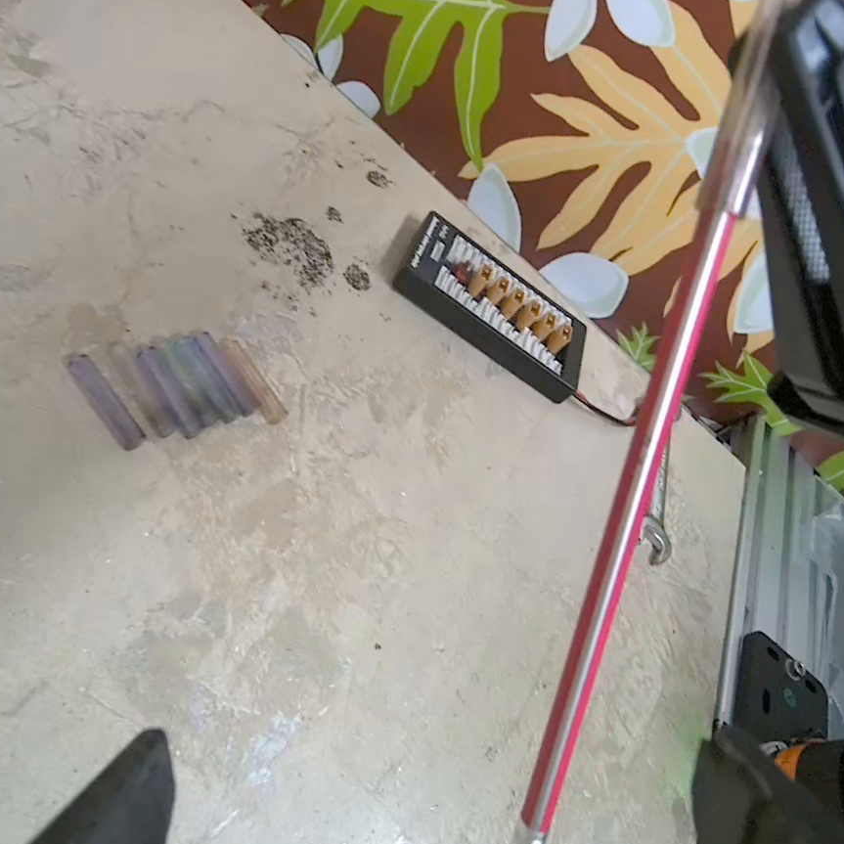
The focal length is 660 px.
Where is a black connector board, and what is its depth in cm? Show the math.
Location: (489, 315)
Edges: (411, 246), (582, 368)
Size in pixels = sqrt((582 - 411)^2 + (368 - 246)^2) = 210 px
Real size: about 14.2 cm
Depth = focal length * real size / size in pixels = 660 * 14.2 / 210 = 44.6 cm
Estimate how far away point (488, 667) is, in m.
0.341
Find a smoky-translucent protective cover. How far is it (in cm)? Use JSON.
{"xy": [754, 80], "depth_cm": 13.4}
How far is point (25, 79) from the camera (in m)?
0.366
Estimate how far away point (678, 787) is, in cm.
36.6
